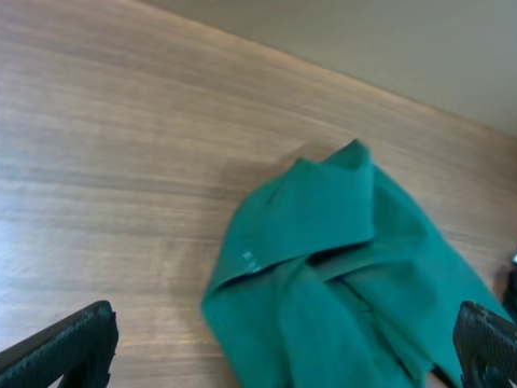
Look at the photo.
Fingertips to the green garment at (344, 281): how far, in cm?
approximately 28.6 centimeters

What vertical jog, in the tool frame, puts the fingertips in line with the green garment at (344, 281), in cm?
down 17.2 centimeters

